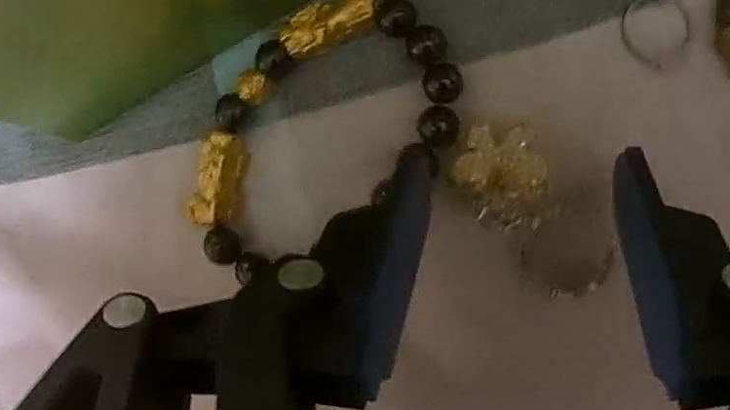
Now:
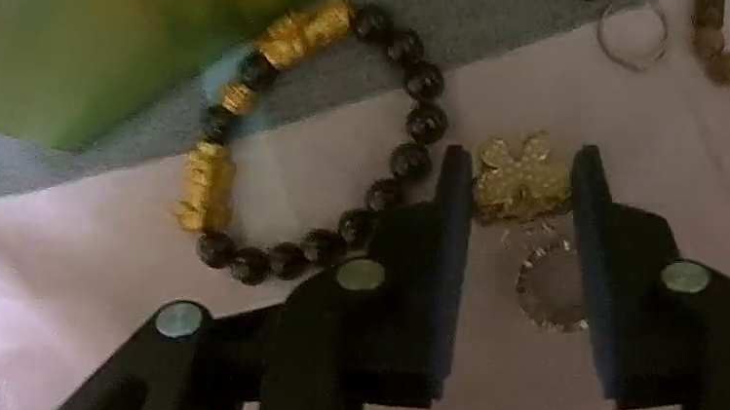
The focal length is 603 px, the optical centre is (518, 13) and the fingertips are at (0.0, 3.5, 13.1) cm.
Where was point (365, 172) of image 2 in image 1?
[379, 169]
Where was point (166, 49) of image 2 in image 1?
[177, 33]
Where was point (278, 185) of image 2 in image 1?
[293, 178]
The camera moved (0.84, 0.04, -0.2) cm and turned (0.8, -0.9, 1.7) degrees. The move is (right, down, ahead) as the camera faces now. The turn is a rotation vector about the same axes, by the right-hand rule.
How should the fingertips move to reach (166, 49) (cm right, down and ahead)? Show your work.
Same point in image 1: (177, 33)
Lens distortion: too large to triangulate
Estimated depth: about 12.3 cm
Right of the camera: about -8.2 cm
Down from the camera: about 0.8 cm
From the fingertips = (right, down, depth) - fingertips = (-8.2, 0.8, 12.3) - (0.0, 3.5, 13.1) = (-8.2, -2.7, -0.8) cm
Is that point where the fingertips would close? no
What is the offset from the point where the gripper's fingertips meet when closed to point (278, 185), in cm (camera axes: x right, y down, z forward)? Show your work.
Same point in image 1: (293, 178)
Lens distortion: too large to triangulate
Estimated depth: about 13.5 cm
Right of the camera: about -5.9 cm
Down from the camera: about 4.2 cm
From the fingertips = (right, down, depth) - fingertips = (-5.9, 4.2, 13.5) - (0.0, 3.5, 13.1) = (-5.9, 0.7, 0.4) cm
Is that point where the fingertips would close? no
